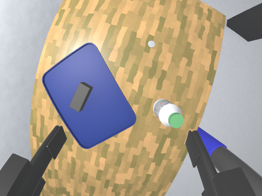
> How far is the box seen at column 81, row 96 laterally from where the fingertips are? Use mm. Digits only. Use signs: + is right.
-141
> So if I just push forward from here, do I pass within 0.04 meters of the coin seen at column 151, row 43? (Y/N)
N
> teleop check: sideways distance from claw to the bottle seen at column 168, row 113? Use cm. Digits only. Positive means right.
6.9
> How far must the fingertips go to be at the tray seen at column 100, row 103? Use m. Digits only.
0.280
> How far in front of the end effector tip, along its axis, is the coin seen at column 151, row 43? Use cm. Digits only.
30.6
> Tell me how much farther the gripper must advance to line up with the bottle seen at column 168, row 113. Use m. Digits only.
0.159
